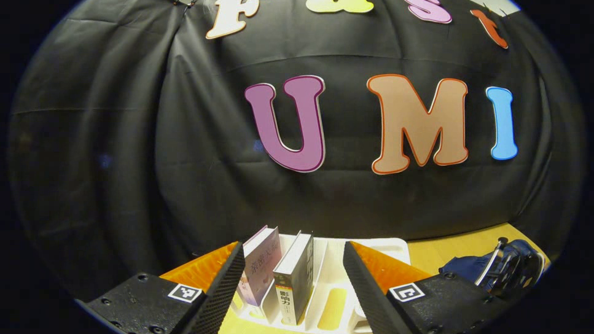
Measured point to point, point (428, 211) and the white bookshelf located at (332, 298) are 17 in apart.
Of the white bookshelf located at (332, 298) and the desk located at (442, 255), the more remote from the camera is the desk.
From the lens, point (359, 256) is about 5 in away.
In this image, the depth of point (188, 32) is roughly 23 in.
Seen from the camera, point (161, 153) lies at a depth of 21 in.
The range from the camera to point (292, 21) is 19 in.
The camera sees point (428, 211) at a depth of 21 in.
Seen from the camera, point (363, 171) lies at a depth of 21 in.
